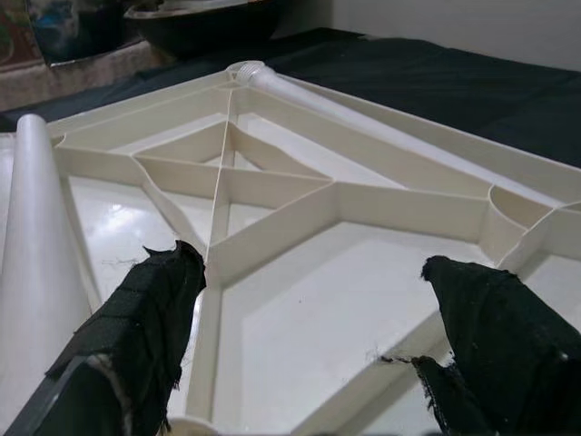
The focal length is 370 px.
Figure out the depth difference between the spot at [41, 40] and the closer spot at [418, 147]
61 cm

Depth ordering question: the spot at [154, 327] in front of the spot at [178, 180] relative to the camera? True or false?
True

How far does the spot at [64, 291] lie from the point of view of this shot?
19 cm

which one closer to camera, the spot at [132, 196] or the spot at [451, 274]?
The spot at [451, 274]

